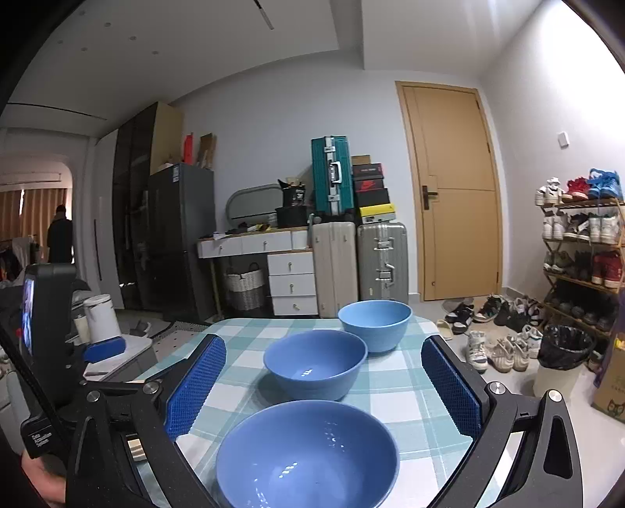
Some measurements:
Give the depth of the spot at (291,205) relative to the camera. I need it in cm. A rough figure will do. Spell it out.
one hundred seventy centimetres
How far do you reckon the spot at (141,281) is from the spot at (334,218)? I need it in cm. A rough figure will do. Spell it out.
two hundred fourteen centimetres
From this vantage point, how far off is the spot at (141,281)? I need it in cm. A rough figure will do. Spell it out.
two hundred five centimetres
